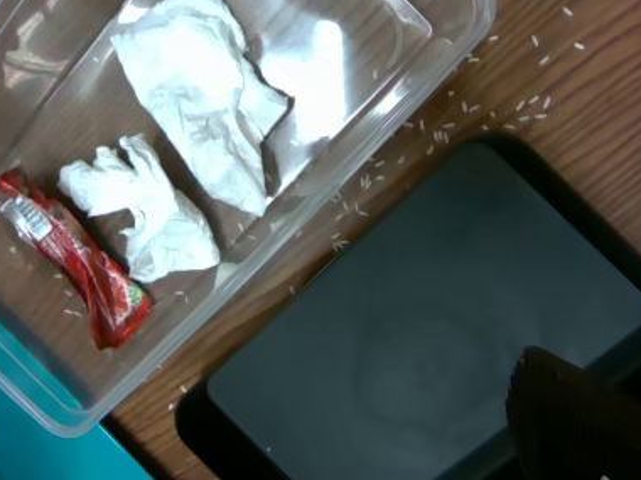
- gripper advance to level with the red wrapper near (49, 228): 245 millimetres
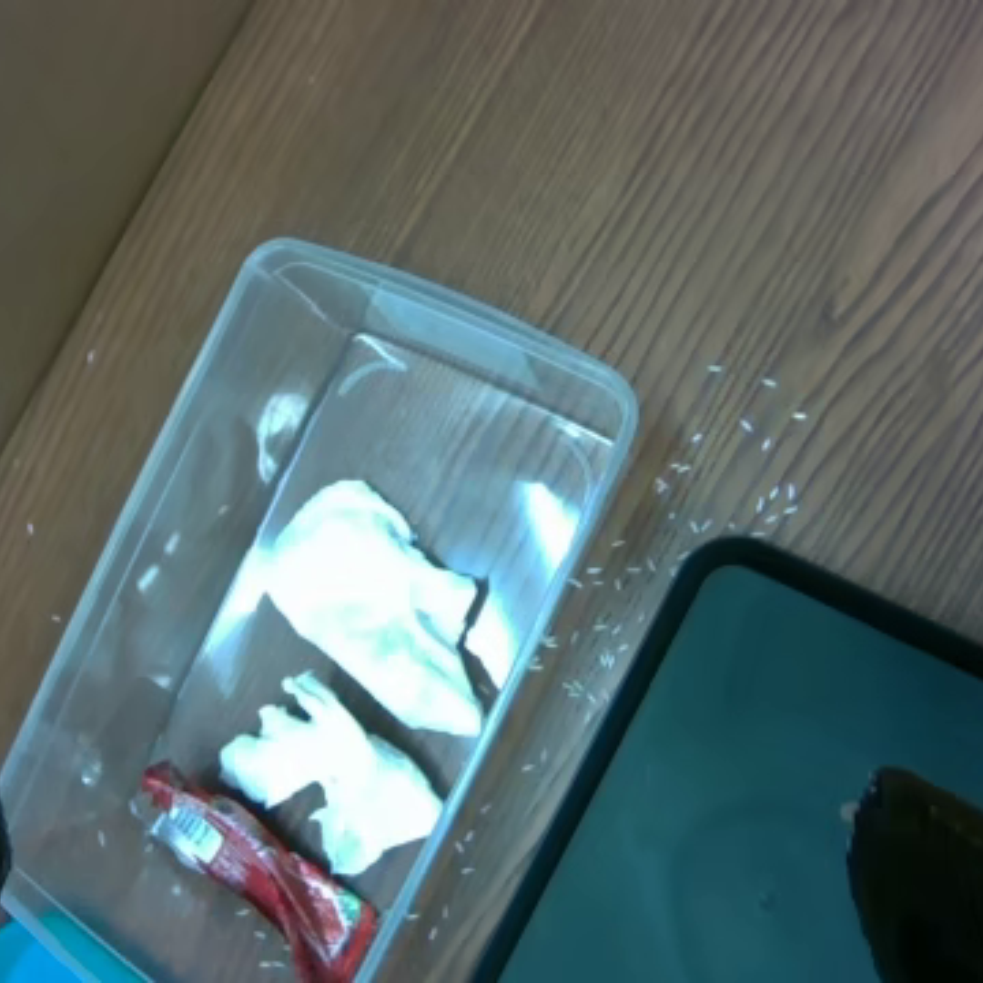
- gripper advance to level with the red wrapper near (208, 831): 256 millimetres
